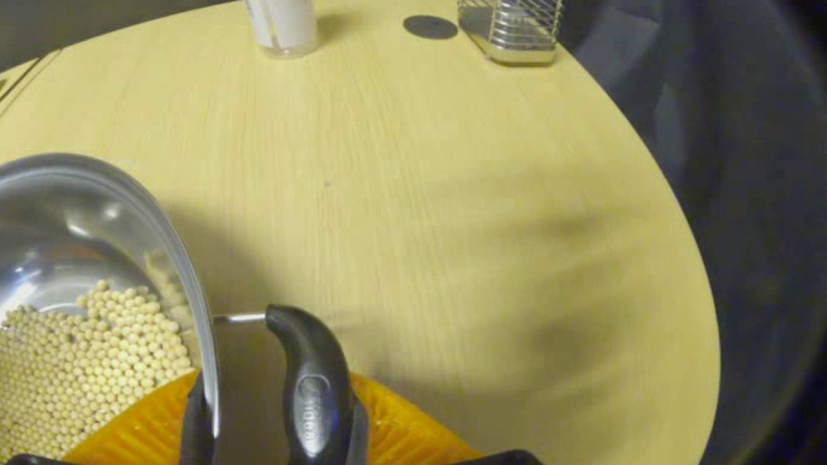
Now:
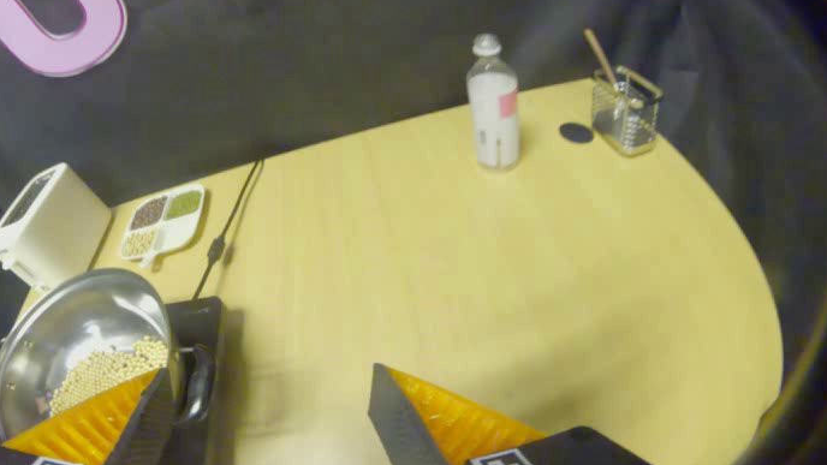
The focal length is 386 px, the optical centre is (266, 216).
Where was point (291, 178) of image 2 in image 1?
[67, 65]
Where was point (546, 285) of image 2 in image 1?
[260, 210]
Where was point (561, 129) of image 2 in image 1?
[408, 20]
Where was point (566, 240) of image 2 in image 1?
[329, 150]
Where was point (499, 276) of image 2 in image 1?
[197, 187]
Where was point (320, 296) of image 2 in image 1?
hidden
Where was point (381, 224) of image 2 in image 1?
[110, 114]
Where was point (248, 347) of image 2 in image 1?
out of view
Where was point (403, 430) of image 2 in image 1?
on the gripper
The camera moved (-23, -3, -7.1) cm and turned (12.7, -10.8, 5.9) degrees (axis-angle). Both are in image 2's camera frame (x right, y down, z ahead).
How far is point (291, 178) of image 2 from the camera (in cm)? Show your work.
Match in image 1: (67, 65)
Lens distortion: too large to triangulate
Estimated depth ≈ 59.4 cm
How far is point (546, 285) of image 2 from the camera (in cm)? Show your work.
Match in image 1: (260, 210)
Lens distortion: too large to triangulate
Estimated depth ≈ 30.1 cm
